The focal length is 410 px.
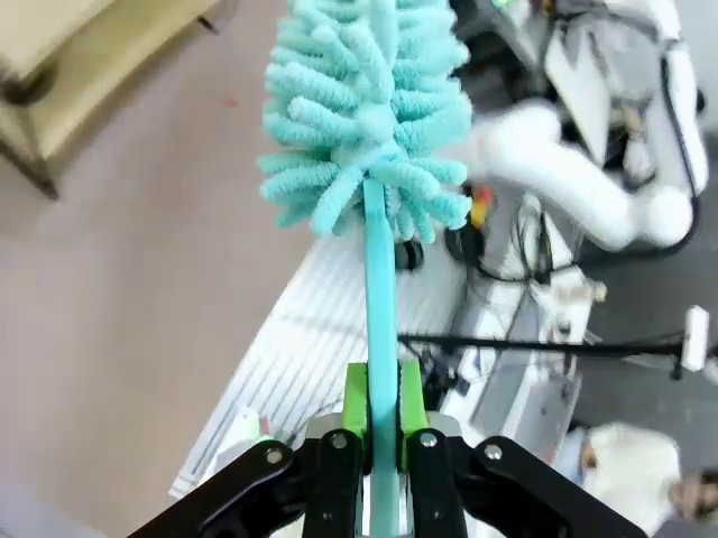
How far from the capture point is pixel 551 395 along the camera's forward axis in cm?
103.1

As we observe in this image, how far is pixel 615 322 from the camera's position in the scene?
2.48 m

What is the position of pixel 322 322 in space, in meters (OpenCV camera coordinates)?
(-0.082, 0.101, 0.877)

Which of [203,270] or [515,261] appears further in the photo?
[515,261]

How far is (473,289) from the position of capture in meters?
1.13

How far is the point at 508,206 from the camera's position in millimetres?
1156

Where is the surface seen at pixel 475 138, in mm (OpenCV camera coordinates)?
(249, -297, 823)

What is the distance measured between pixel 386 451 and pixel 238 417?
705 mm

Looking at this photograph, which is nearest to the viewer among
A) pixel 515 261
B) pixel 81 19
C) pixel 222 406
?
pixel 81 19

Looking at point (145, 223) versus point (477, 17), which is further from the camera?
point (477, 17)

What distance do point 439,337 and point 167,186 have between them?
1.803 feet

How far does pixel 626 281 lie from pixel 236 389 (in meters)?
2.86

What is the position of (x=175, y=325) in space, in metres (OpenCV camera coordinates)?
(-0.276, 0.075, 0.563)

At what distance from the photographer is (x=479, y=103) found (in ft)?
7.74

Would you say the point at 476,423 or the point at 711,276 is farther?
the point at 711,276

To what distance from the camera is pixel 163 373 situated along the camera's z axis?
54.7cm

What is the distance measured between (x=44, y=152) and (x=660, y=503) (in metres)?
1.85

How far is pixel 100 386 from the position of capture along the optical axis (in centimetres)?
48.8

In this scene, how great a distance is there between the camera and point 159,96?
0.55m

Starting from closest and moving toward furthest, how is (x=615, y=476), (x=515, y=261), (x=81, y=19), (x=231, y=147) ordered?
1. (x=81, y=19)
2. (x=231, y=147)
3. (x=515, y=261)
4. (x=615, y=476)

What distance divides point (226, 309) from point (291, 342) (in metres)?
0.24

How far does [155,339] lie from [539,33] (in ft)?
6.80

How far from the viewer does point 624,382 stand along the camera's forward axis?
212.3 cm
